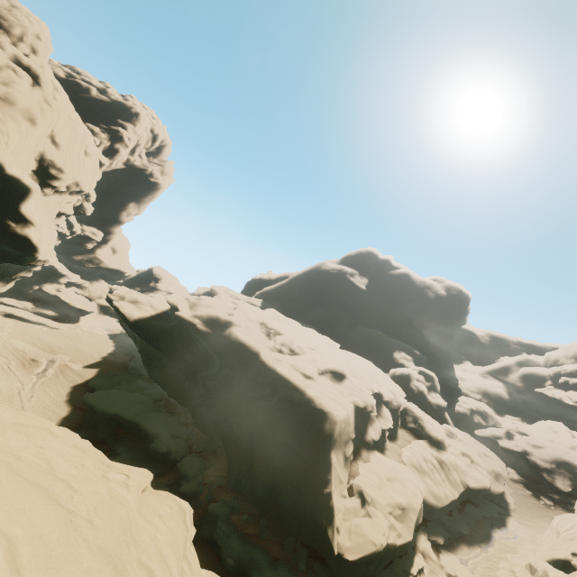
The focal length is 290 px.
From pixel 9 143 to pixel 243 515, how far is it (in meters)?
37.4

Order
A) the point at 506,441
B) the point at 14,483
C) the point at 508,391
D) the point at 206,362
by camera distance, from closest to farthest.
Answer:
the point at 14,483, the point at 206,362, the point at 506,441, the point at 508,391

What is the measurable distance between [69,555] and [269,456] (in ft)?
58.7

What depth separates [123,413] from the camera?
31359mm

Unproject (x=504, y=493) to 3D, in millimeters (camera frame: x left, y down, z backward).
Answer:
(-25213, 23950, -33688)

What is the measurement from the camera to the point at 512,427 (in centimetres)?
4622

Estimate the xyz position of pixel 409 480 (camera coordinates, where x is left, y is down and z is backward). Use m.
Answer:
(-9.94, 15.70, -23.64)

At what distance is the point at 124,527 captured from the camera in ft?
17.7

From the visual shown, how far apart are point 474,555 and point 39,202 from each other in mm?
53724

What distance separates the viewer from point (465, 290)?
71875 millimetres

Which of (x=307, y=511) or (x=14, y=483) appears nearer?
(x=14, y=483)

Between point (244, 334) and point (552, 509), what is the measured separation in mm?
40260

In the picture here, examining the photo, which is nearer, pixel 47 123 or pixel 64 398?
pixel 47 123

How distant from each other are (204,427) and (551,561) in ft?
91.1

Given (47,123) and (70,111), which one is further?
(70,111)

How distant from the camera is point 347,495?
19875mm

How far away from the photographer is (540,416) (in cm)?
6334

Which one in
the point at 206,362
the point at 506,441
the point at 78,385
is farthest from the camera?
the point at 506,441

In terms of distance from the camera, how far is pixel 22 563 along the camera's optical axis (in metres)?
3.39

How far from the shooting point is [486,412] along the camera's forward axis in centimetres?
6228

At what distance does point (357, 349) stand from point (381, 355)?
176 inches

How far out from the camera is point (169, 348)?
29.8m

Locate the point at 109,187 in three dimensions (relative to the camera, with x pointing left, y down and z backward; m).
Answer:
(38.17, -21.63, -61.53)
